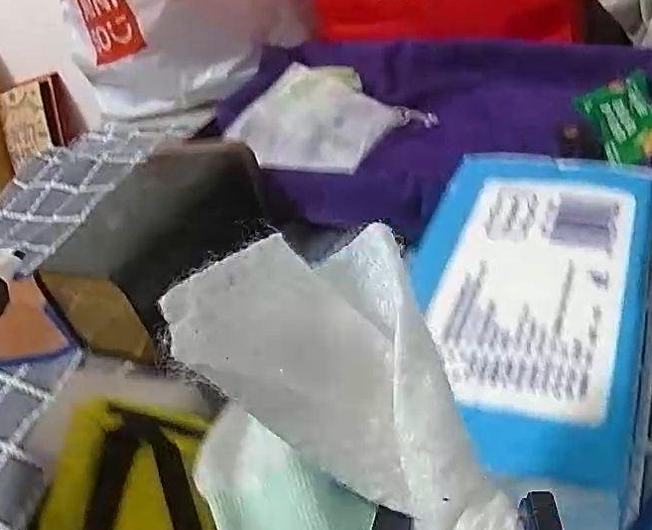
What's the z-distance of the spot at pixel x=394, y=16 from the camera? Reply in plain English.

The spot at pixel x=394, y=16 sits 48.9 cm from the camera.

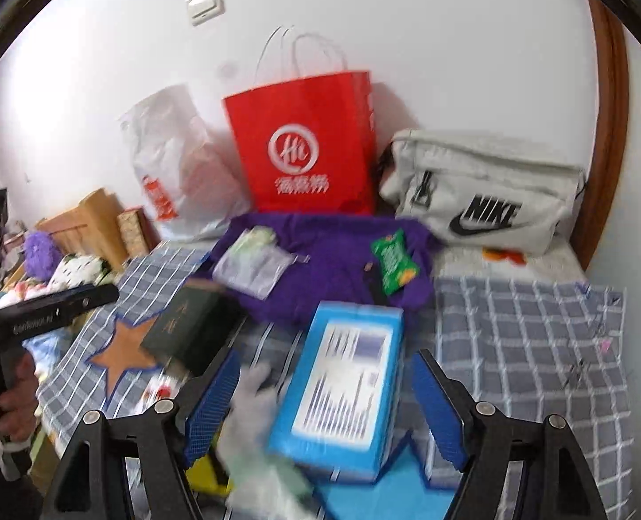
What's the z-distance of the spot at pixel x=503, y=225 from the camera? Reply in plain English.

The spot at pixel x=503, y=225 sits 35.3 cm from the camera.

